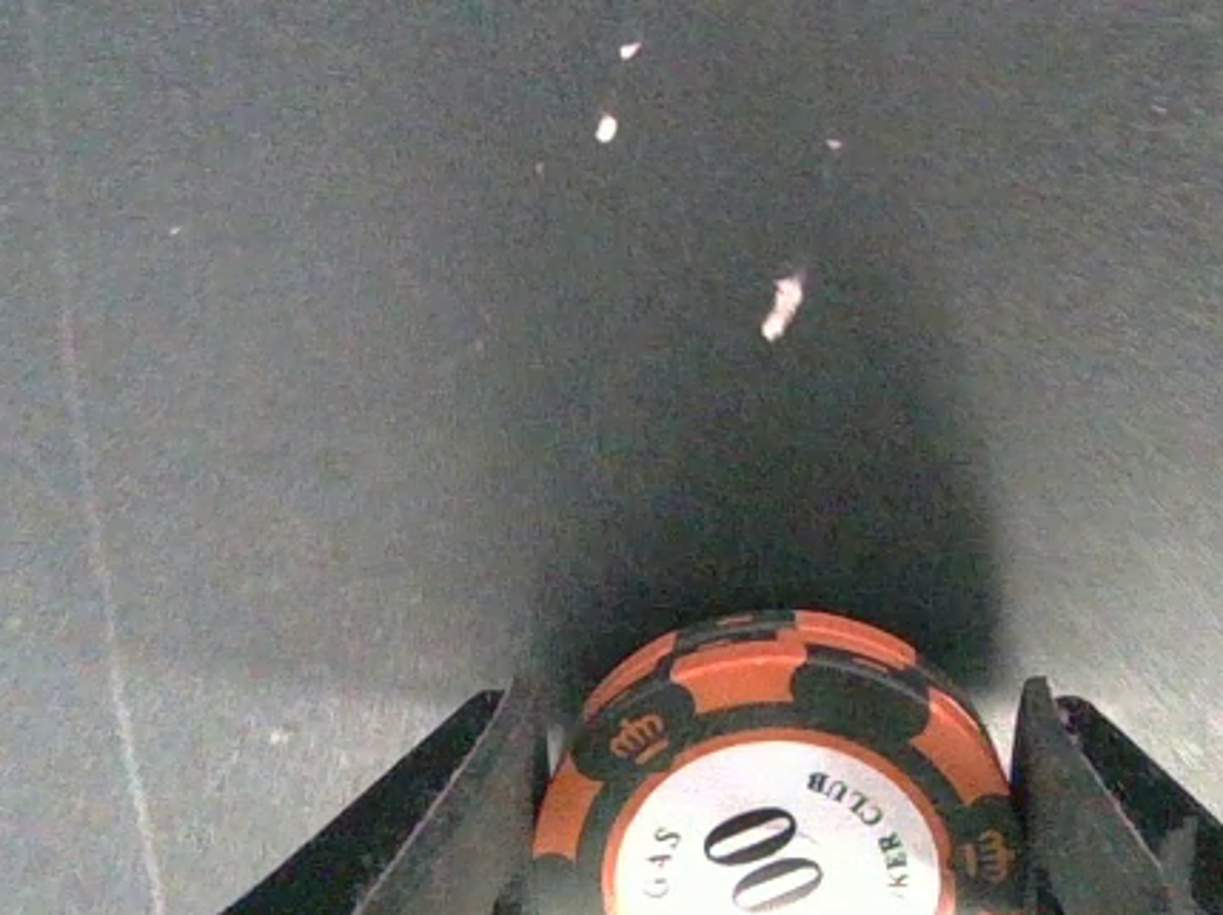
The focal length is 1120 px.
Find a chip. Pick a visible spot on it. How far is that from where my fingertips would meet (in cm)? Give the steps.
Where the fingertips would meet: pixel (782, 753), depth ~ 9.6 cm
Chip: pixel (776, 845), depth ~ 8.7 cm
Ahead = object depth - fingertip depth = 8.7 - 9.6 = -0.9 cm
Right of the fingertips ~ -0.1 cm
Down from the fingertips ~ 0.4 cm
Distance = sqrt(ahead**2 + right**2 + down**2) = sqrt((-0.9)**2 + (-0.1)**2 + 0.4**2) = 1.0 cm
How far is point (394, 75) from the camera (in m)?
0.09
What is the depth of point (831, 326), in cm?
9.5
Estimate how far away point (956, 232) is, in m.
0.09
